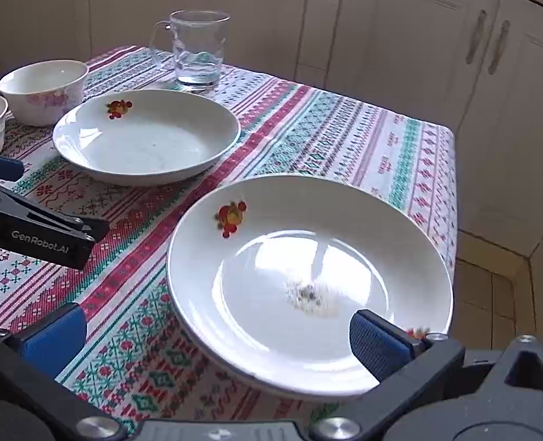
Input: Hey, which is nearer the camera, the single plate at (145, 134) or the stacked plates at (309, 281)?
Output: The stacked plates
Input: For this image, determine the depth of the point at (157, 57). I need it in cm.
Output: About 61.1 cm
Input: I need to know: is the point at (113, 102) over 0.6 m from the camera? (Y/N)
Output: N
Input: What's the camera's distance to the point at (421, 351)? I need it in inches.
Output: About 3.8 in
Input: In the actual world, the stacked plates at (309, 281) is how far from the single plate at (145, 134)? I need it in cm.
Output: About 25.5 cm
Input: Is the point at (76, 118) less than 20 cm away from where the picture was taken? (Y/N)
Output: N
